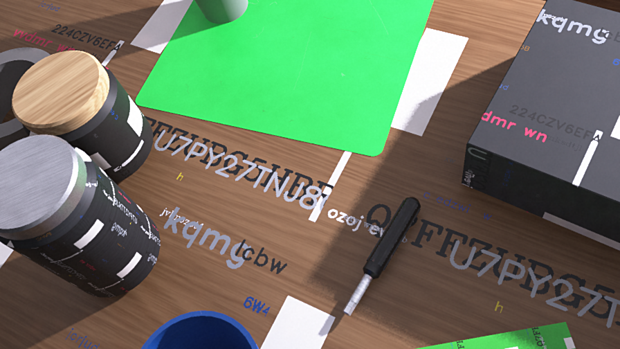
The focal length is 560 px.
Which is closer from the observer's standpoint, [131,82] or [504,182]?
[504,182]

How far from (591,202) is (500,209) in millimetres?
74

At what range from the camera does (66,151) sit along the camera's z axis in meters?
0.365

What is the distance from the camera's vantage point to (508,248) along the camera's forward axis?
0.419 meters

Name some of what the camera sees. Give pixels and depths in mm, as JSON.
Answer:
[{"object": "screwdriver", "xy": [385, 248], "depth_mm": 420}, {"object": "jar", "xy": [84, 111], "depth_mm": 431}]

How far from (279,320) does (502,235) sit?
0.181 m

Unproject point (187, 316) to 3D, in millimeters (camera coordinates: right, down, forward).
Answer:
(-71, 82, 322)

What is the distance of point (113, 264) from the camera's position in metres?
0.412

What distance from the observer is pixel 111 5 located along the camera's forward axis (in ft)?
2.067

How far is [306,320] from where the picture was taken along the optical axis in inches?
16.48

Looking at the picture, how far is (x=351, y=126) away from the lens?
0.495m

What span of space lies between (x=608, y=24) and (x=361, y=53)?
8.18 inches

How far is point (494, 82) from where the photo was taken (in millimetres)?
492

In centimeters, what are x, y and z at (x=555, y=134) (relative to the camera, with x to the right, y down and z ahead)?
(17.1, -2.8, 38.9)

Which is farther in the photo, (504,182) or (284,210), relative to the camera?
(284,210)

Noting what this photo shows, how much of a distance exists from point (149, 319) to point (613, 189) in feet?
1.142

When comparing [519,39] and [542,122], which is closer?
[542,122]

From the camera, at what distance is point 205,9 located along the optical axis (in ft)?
1.864
